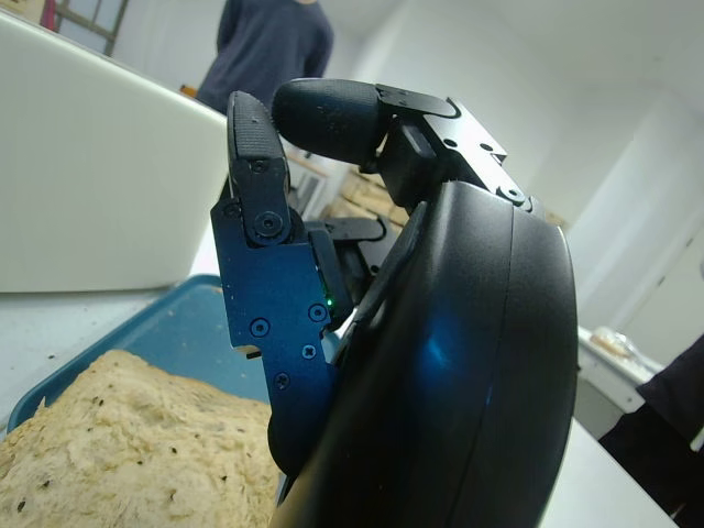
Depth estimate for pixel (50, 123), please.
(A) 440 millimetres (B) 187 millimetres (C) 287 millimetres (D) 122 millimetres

(B) 187 millimetres

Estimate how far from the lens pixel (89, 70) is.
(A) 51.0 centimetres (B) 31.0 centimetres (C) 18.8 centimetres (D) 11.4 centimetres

(C) 18.8 centimetres

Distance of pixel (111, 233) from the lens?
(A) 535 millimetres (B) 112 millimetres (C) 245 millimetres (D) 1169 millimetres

(C) 245 millimetres

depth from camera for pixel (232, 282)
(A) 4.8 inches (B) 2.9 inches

(B) 2.9 inches

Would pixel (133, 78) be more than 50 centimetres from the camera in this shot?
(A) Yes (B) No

(B) No

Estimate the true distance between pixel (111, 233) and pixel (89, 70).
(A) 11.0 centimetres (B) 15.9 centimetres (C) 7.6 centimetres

(A) 11.0 centimetres

